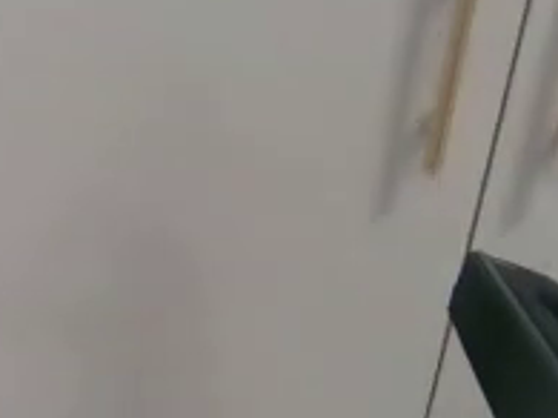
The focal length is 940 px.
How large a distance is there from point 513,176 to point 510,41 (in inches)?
3.44

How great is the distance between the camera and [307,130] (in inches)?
24.60

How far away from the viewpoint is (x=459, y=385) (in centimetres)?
72.1

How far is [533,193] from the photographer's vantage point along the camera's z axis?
65.1 centimetres

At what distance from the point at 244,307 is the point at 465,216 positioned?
158 mm

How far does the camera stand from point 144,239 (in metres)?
0.656

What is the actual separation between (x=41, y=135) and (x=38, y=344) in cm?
17.2

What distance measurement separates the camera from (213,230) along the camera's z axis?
0.655 m

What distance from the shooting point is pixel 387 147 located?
0.632 metres

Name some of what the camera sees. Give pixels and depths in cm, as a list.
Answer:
- cabinet doors [164, 233]: 65.4 cm

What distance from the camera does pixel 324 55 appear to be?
1.981 feet

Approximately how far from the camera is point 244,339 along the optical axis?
69.7 cm

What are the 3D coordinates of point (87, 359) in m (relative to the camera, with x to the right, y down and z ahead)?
(-0.146, 0.115, 0.701)

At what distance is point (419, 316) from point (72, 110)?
281 mm

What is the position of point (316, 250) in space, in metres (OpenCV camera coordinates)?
(0.022, 0.030, 0.665)
